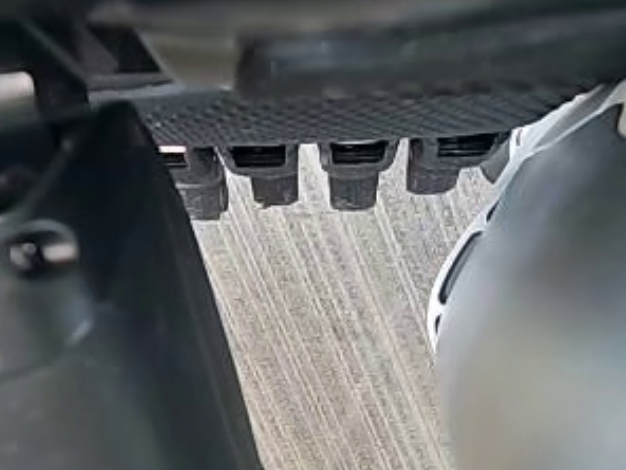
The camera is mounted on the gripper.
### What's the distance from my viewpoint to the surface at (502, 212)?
The depth of the surface at (502, 212) is 0.110 m.

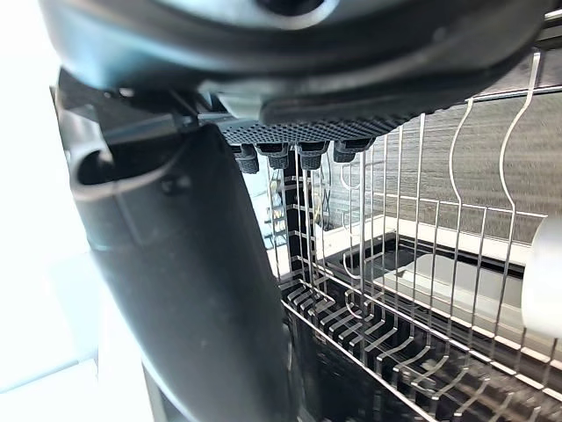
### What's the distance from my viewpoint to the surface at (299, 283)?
The depth of the surface at (299, 283) is 0.480 m.

